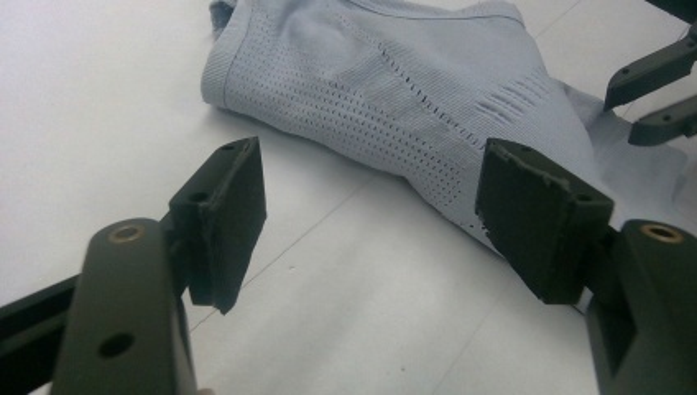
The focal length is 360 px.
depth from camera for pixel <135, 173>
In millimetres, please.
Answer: 182
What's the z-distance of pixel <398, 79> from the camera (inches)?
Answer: 6.9
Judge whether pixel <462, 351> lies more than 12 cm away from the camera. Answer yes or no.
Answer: yes
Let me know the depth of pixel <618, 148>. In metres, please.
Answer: 0.248
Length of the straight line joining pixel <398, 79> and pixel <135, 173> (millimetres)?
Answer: 142
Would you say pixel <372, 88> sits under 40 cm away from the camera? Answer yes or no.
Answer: yes
